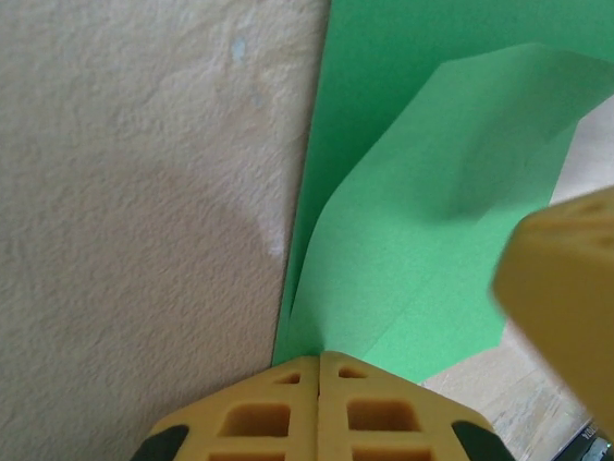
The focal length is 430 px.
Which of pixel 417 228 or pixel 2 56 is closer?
pixel 2 56

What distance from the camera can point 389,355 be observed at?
110 mm

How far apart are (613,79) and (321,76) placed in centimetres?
9.4

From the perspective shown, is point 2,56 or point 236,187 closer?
point 2,56

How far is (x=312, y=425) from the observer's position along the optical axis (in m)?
0.065

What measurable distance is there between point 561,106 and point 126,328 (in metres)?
0.111

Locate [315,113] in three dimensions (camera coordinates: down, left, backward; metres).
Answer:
(-0.018, -0.001, -0.066)

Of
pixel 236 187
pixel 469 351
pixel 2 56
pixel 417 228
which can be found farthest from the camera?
pixel 469 351

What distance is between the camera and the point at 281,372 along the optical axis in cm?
8.3

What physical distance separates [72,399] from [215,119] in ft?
0.150

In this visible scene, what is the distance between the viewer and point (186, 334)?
0.231 ft

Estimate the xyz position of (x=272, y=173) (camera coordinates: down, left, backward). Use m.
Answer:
(-0.009, 0.005, -0.067)

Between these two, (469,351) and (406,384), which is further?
(469,351)

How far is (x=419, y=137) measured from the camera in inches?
3.21

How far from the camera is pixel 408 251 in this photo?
0.313 ft

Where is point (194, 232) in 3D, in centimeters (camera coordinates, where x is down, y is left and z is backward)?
(0.0, 1.7, -6.3)

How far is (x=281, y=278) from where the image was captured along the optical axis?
0.078m

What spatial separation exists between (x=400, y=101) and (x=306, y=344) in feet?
0.169

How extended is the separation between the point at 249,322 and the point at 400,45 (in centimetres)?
5.5

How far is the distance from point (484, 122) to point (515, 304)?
0.130ft

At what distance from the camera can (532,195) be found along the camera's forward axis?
0.122 meters

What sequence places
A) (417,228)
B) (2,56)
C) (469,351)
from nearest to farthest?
1. (2,56)
2. (417,228)
3. (469,351)

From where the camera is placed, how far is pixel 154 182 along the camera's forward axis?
0.056 meters
